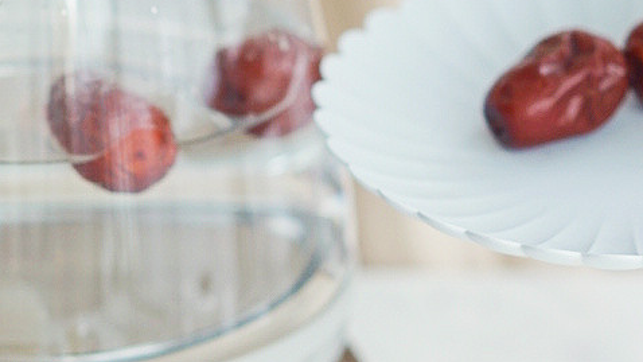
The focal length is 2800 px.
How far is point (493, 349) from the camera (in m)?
0.863
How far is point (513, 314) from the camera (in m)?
0.885
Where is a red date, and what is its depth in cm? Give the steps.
Pixel: (557, 90)
Opposite edges: (488, 127), (623, 55)
Span in pixels = sqrt((623 - 488)^2 + (127 - 55)^2) = 153 px
True span ≈ 3.9 cm
Depth = focal length * true span / span in pixels = 2800 * 3.9 / 153 = 71.4 cm
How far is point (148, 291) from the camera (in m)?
0.717
